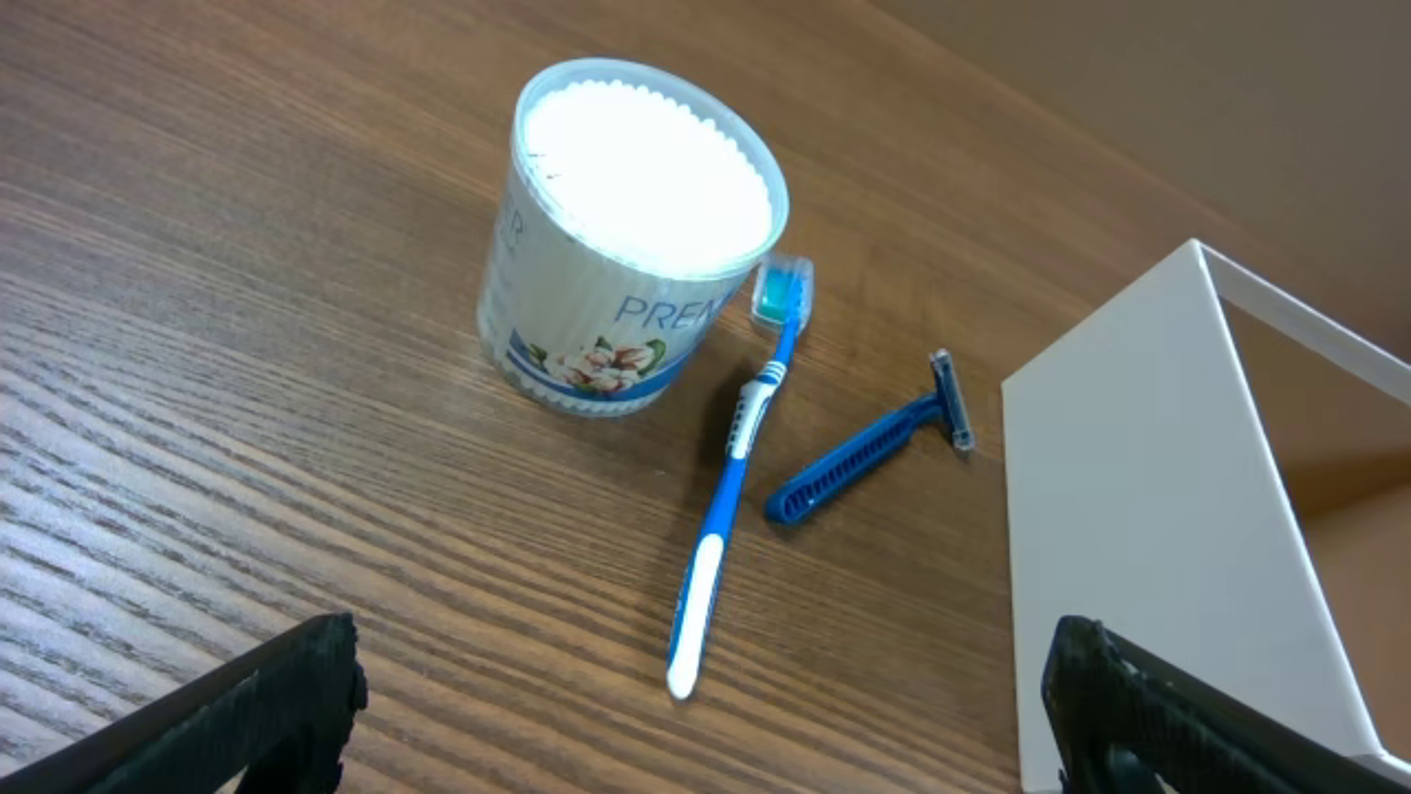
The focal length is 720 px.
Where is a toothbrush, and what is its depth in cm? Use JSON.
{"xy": [781, 307], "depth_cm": 29.8}
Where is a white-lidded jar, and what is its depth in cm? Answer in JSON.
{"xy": [596, 316], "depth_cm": 19.8}
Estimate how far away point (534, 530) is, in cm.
21.3
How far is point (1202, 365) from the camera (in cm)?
23.7
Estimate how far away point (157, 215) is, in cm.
21.8
